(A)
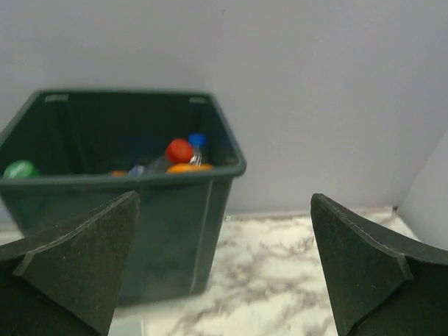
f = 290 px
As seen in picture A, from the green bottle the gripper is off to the right.
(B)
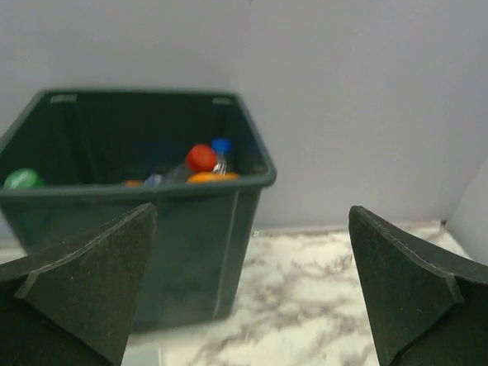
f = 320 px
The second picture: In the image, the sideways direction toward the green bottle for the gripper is left.
